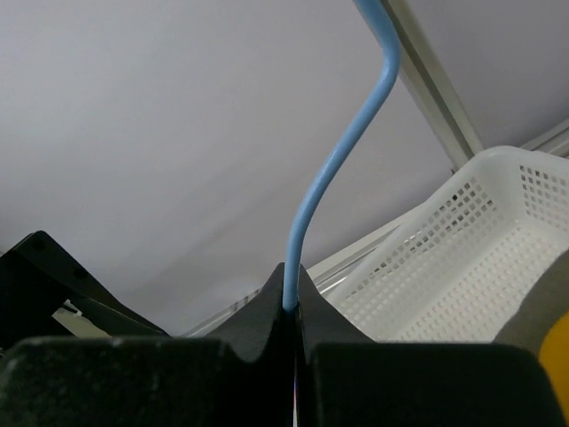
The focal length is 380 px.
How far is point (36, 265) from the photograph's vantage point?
0.249 meters

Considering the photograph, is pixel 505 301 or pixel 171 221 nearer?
pixel 505 301

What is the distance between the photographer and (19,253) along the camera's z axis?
0.813ft

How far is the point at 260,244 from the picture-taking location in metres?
0.707

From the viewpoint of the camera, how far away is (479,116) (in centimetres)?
55.5

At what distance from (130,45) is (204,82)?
0.315 feet

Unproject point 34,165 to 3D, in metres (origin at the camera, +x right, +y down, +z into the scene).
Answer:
(-0.374, -0.072, 0.577)

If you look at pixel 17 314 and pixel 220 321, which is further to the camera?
pixel 220 321

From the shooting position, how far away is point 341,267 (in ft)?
2.022

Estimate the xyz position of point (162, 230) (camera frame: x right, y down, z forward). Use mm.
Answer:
(-214, 30, 673)

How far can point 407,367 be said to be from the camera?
0.033 meters

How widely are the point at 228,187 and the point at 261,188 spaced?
0.053 metres

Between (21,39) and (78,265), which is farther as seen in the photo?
(21,39)

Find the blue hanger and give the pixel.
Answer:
[291, 263]

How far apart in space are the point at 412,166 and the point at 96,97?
1.544ft

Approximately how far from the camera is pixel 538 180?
1.398ft

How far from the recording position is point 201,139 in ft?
1.838

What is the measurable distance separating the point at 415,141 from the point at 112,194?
48.4 centimetres
